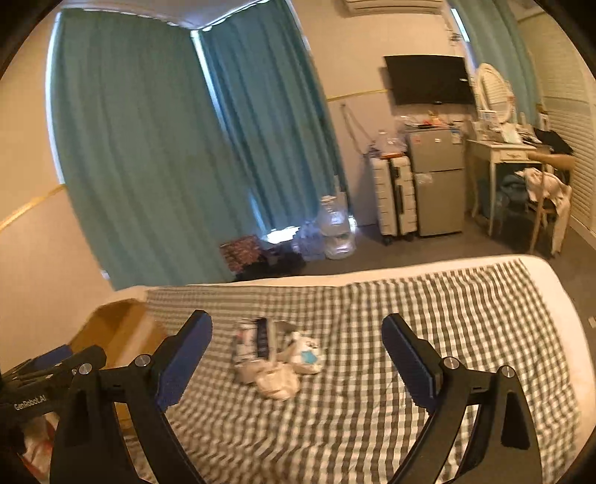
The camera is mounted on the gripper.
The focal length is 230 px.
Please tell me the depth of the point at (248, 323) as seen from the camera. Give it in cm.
39.7 cm.

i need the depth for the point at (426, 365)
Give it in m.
0.066 m.

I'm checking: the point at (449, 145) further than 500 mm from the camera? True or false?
True.

